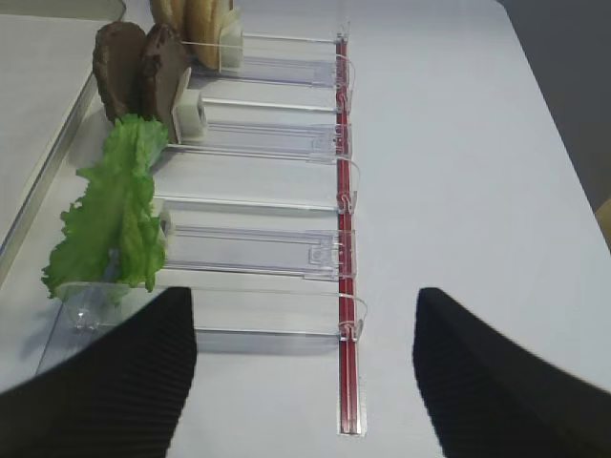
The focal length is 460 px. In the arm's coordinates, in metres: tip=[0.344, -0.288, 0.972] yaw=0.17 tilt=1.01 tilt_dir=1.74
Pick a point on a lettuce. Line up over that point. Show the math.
Lettuce: at (111, 218)
Spot straight below the gripper: (303, 443)
Gap right in the image: about -0.108 m
Gap up in the image: about 0.102 m
Image right, in the arm's axes = (cos(yaw), sin(yaw)) = (cos(0.17), sin(0.17)) = (0.986, 0.169)
Image up, in the arm's axes = (-sin(yaw), cos(yaw)) = (-0.169, 0.986)
Move = gap right * image right + gap up * image up = -0.108 * (0.986, 0.169) + 0.102 * (-0.169, 0.986) = (-0.124, 0.082) m
Goal = tip + move = (0.344, -0.288) + (-0.124, 0.082) = (0.220, -0.206) m
Distance to move = sqrt((-0.124)^2 + 0.082^2) = 0.149 m
Lined up before moving (within 0.02 m)? 0.149 >= 0.02, so no
